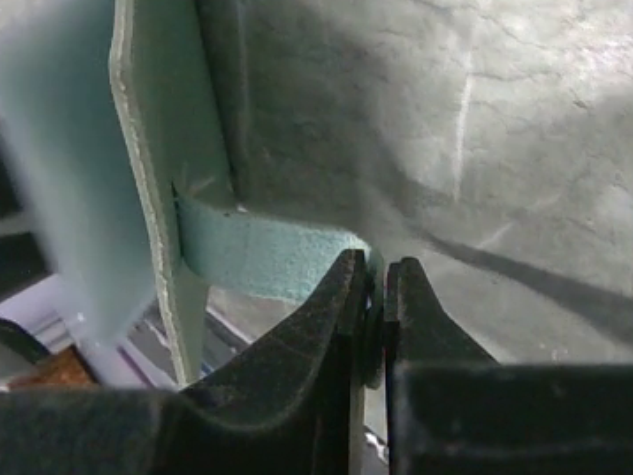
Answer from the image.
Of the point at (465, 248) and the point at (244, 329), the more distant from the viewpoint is the point at (244, 329).
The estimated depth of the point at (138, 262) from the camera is 18.0 cm.
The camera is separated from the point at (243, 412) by 7.4 cm.
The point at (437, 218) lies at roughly 15.4 cm from the camera.
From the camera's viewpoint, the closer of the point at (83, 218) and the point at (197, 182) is the point at (83, 218).
